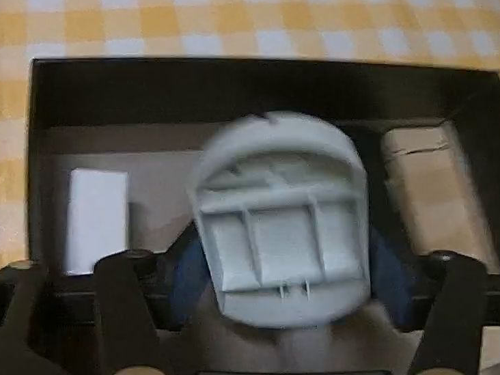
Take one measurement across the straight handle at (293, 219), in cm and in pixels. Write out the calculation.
Actual size ≈ 4.7 cm
Endpoints: (196, 225), (369, 215)
Size in pixels = √((369 − 196)² + (225 − 215)²) = 173 px
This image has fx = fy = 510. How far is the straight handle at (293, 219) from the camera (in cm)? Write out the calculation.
Depth = focal length × actual size ÷ size in pixels = 510 × 4.7 ÷ 173 = 13.9 cm
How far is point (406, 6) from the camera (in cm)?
32.6
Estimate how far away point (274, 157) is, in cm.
13.9
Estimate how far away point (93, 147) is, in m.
0.194
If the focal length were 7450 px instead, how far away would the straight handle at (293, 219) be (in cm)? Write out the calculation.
Depth = focal length × actual size ÷ size in pixels = 7450 × 4.7 ÷ 173 = 202.4 cm
